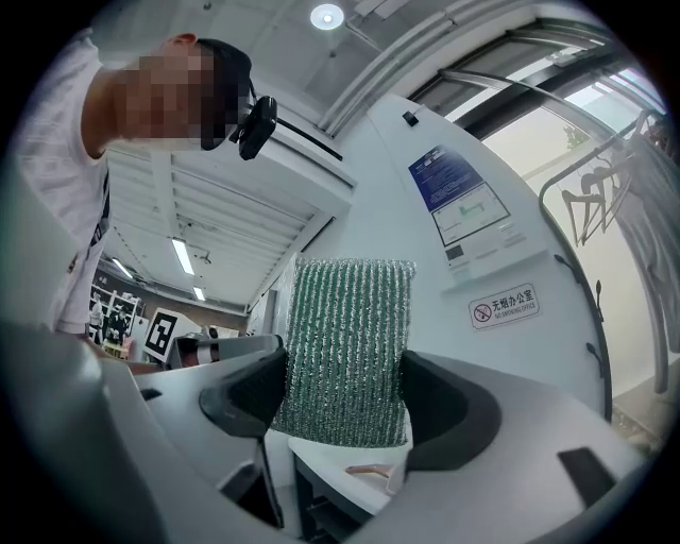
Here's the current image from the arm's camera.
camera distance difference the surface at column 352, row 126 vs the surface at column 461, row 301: 1.84 m
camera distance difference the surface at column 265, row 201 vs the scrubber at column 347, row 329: 1.61 m
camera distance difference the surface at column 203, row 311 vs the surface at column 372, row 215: 2.84 m
